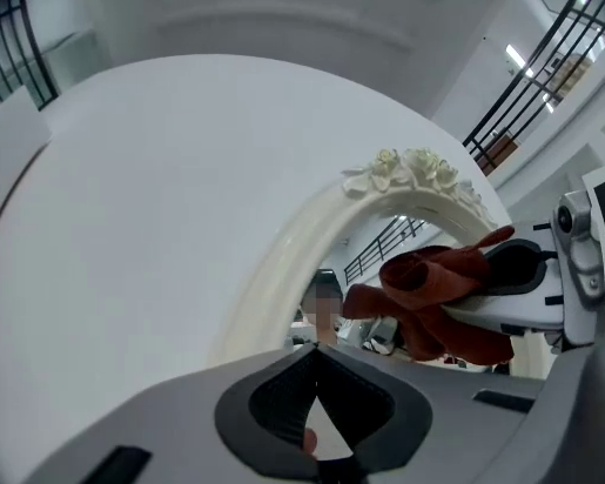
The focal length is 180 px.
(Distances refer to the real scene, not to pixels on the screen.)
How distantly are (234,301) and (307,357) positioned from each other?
0.063 metres

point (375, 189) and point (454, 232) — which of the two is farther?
point (454, 232)

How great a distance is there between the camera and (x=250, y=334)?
0.107 metres

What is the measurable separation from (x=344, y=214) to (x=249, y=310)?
0.386 ft

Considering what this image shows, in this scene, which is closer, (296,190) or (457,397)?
(457,397)

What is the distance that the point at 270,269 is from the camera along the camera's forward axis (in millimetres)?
129

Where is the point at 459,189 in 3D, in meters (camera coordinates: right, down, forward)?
(0.244, -0.088, 0.216)

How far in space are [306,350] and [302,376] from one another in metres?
0.016

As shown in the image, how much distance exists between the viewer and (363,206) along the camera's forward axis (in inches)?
6.94

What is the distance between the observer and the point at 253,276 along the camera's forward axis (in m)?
0.126

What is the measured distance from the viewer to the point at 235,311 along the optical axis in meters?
0.113

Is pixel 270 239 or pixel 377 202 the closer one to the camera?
pixel 270 239

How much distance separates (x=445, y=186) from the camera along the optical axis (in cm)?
21.3

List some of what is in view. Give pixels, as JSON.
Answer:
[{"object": "cloth", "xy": [443, 294]}]

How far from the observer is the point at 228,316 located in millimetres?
111

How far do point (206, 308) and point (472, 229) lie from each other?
0.372m

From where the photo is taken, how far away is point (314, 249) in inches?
5.59

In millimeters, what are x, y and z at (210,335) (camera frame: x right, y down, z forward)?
(-63, 62, 104)
